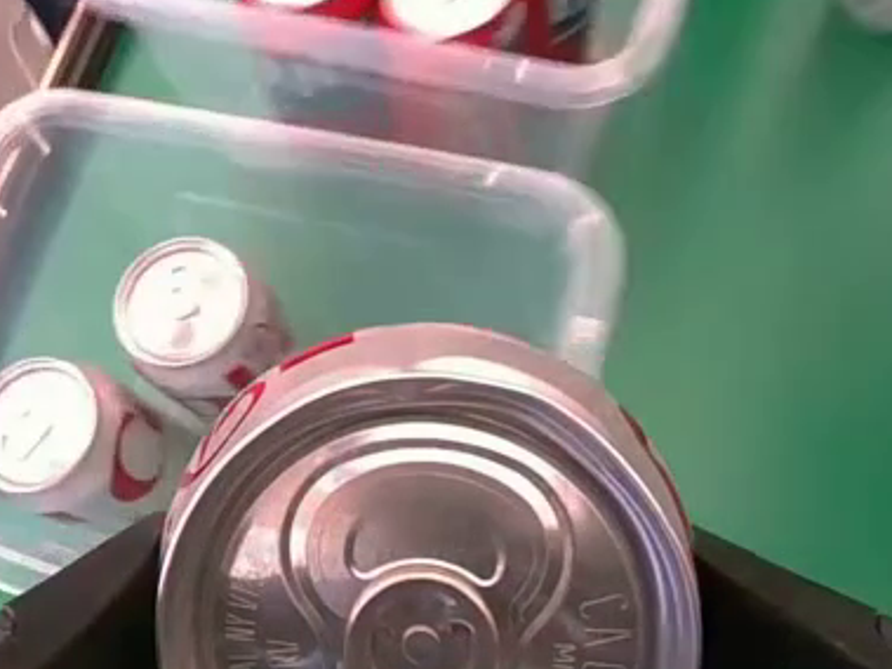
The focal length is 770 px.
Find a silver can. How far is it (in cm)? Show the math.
Pixel: (431, 627)
Endpoints: (161, 578), (693, 578)
Apparent span = 693 - 161 = 532 px
Actual span ≈ 5.8 cm
Depth = focal length · actual span / apparent span = 770 · 5.8 / 532 = 8.4 cm
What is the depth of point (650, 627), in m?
0.082
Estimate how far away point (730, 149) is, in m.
0.448
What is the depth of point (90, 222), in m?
0.434
